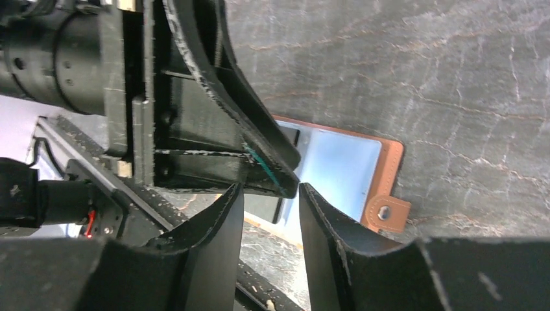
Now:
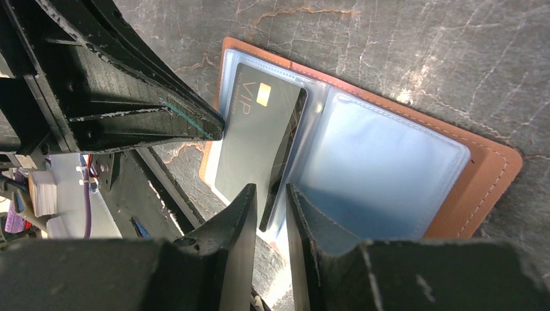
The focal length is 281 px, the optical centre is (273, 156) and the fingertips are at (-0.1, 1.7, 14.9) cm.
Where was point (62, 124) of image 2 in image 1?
[147, 153]
